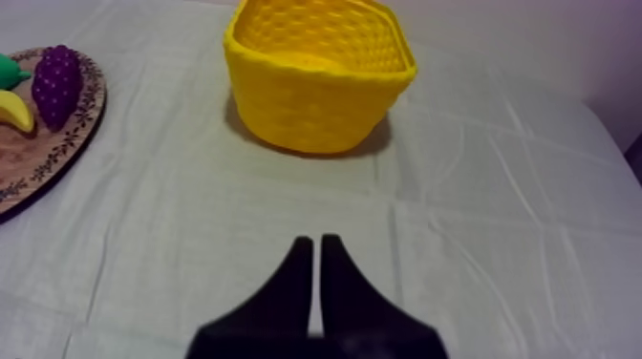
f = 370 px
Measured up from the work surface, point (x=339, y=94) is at 85 mm.
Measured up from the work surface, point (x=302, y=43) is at 21 mm.
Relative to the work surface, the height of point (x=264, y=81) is 84 mm.
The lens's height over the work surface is 258 mm.
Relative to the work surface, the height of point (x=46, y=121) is 16 mm.
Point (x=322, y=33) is 40 mm above the work surface.
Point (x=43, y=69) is 49 mm above the work surface.
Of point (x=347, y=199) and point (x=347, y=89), point (x=347, y=199) is lower.
